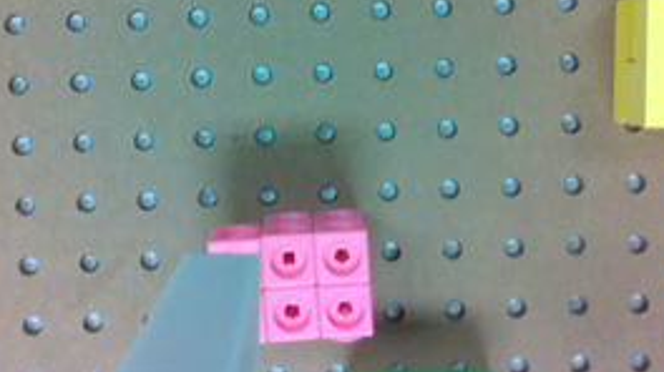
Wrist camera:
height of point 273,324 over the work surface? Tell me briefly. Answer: Measured up from the work surface, point 273,324 is at 3.7 cm.
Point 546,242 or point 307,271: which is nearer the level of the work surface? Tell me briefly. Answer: Of point 546,242 and point 307,271, point 546,242 is lower.
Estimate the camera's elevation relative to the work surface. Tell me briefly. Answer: The camera is 31.3 cm above the work surface.
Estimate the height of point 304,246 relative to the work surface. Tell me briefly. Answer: Relative to the work surface, the height of point 304,246 is 3.8 cm.
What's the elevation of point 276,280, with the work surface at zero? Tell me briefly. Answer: Relative to the work surface, the height of point 276,280 is 3.8 cm.
